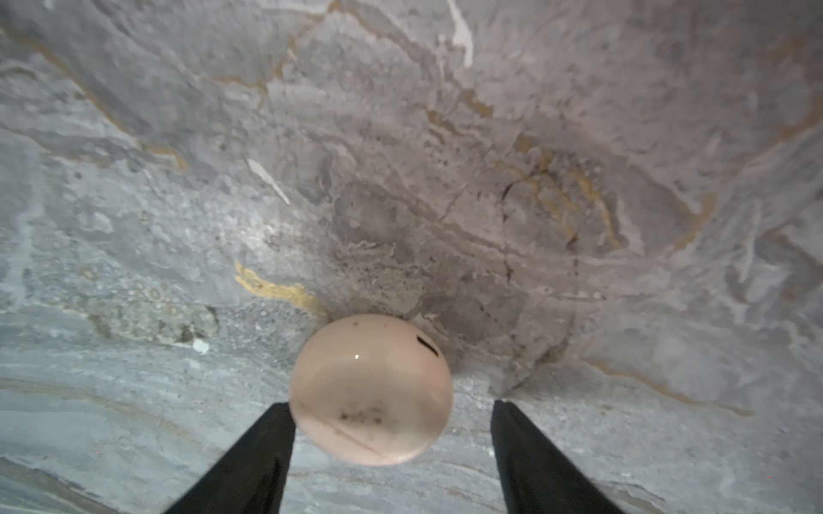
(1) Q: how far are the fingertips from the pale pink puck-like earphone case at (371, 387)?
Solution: It measures 27mm.
